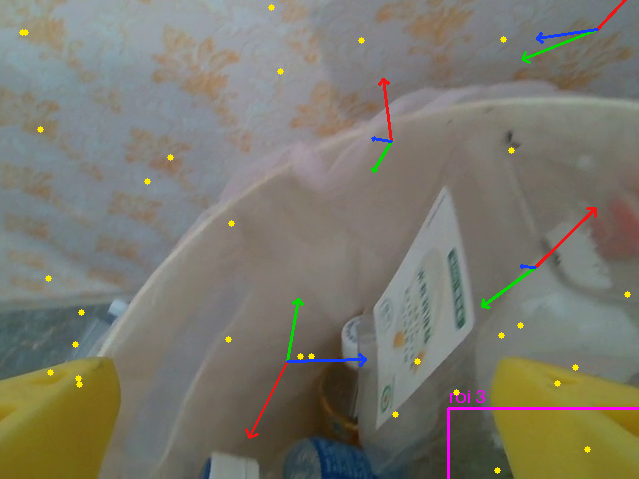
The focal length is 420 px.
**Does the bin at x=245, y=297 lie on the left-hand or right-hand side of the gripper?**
Left.

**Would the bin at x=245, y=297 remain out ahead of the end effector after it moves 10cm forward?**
No.

